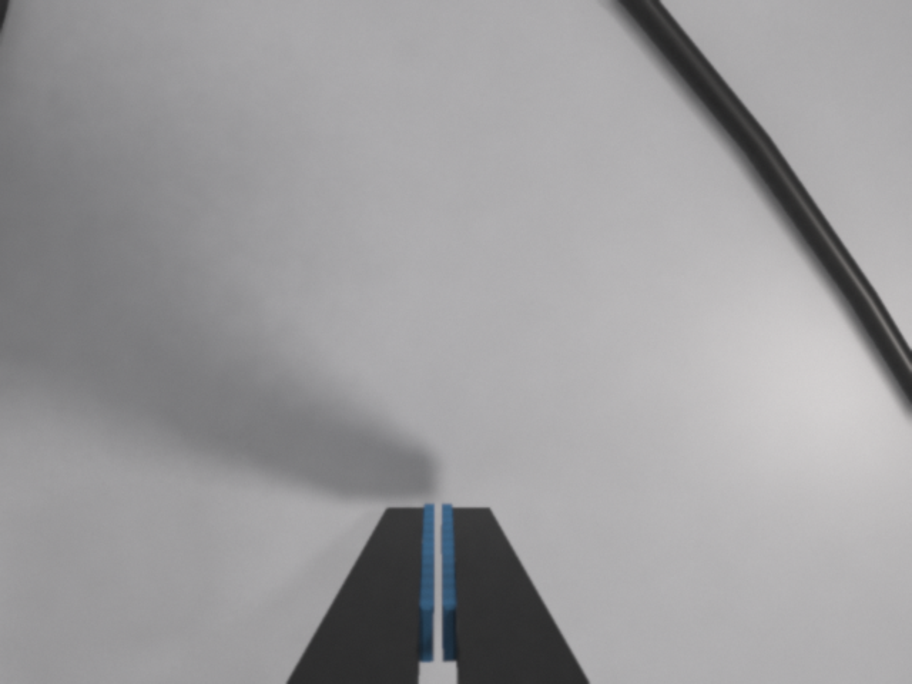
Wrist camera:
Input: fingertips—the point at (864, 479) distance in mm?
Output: 80 millimeters
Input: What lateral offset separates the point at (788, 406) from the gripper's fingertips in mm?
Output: 64 millimeters right
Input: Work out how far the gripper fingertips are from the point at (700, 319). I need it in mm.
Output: 58 millimeters
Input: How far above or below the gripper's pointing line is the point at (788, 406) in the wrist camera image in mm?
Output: 17 millimeters up
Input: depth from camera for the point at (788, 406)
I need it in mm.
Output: 129 millimeters
